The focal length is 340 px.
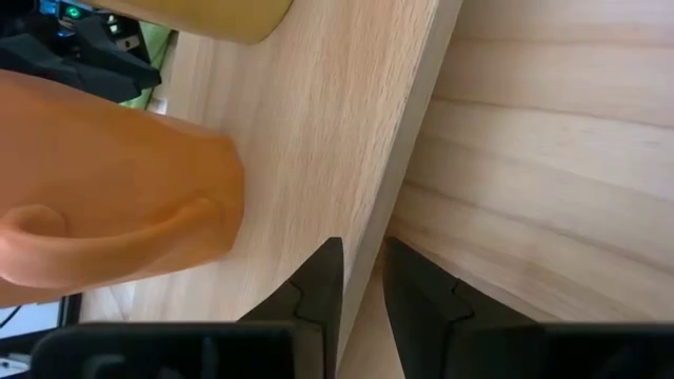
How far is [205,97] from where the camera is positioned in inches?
7.98

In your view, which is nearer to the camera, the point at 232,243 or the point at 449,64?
the point at 449,64

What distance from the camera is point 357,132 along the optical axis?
119mm

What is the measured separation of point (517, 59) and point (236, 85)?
0.131 meters

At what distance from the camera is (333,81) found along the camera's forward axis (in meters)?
0.128

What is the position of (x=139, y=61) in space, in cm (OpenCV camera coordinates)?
(-18.1, -12.1, 31.2)

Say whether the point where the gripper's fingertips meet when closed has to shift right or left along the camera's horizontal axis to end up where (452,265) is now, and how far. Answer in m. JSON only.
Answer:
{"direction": "right", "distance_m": 0.037}

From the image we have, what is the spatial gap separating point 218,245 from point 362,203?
0.083 metres

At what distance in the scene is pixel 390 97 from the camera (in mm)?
110

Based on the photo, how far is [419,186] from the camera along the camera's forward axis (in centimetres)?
14.9

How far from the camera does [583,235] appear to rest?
10.8 cm

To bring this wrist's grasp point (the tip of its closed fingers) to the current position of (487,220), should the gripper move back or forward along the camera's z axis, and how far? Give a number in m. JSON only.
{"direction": "forward", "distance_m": 0.020}

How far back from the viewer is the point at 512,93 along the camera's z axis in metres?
0.125

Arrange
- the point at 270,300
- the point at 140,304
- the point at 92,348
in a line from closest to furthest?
1. the point at 92,348
2. the point at 270,300
3. the point at 140,304

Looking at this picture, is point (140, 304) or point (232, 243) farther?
point (140, 304)

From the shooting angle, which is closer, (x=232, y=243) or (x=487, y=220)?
(x=487, y=220)

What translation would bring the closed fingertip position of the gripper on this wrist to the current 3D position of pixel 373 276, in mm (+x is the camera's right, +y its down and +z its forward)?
(7, 21, 52)

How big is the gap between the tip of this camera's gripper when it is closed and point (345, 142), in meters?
0.040

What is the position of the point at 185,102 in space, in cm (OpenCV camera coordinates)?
(-9.8, -5.9, 22.2)

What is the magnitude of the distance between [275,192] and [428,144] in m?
0.070

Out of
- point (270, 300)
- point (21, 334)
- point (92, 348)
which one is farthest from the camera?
point (21, 334)

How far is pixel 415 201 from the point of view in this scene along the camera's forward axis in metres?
0.151

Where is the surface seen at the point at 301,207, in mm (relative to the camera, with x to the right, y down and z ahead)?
(-14, 6, 139)

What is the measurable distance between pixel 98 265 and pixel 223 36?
0.109m

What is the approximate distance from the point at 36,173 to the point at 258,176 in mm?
80

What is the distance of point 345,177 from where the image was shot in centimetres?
12.3

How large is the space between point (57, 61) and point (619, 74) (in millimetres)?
355
